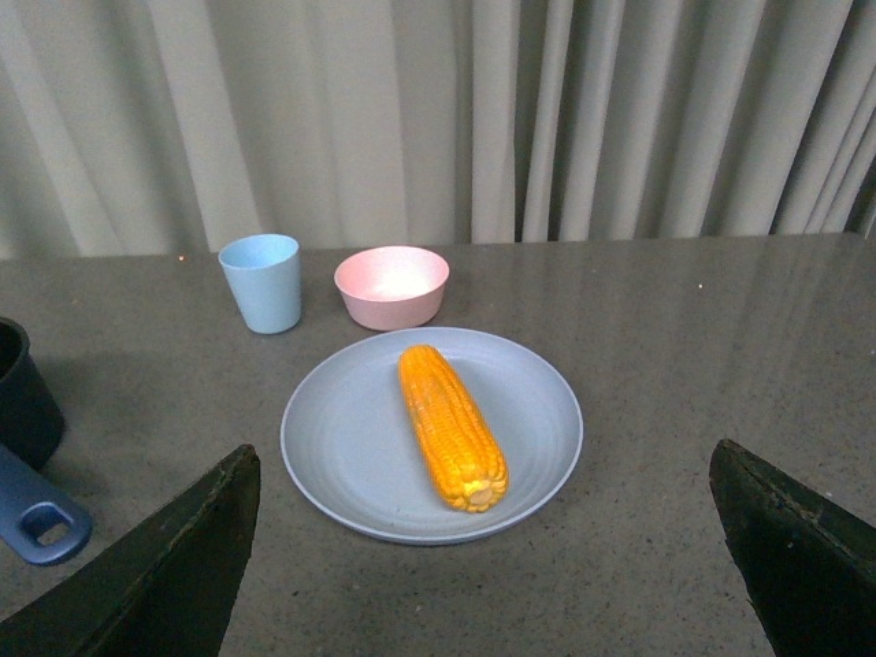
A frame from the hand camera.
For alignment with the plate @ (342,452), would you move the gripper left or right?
left
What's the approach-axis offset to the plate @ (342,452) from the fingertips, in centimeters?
23.4 centimeters
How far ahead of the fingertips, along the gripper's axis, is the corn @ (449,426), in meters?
0.213 meters
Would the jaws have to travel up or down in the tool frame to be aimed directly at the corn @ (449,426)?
down
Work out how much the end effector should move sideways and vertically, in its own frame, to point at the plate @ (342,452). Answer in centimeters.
8.0 centimeters to the left, 21.2 centimeters down
